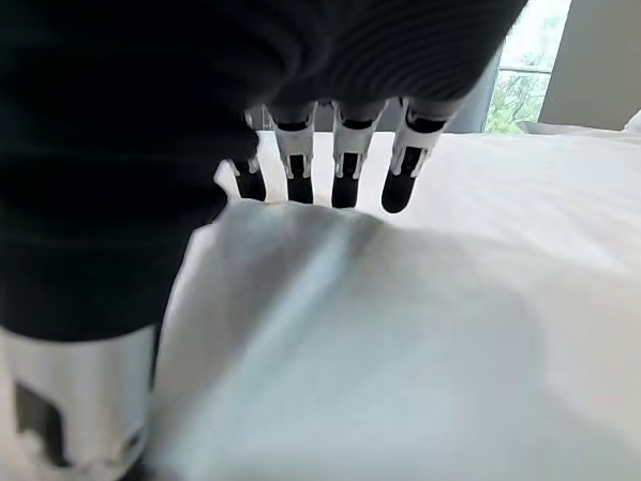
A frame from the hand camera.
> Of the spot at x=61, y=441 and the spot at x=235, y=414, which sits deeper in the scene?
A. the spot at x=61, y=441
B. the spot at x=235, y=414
B
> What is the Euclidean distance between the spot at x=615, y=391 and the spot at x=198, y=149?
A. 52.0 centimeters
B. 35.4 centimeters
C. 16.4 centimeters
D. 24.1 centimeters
C
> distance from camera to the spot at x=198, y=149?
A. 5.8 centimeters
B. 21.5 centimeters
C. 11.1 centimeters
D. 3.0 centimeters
A
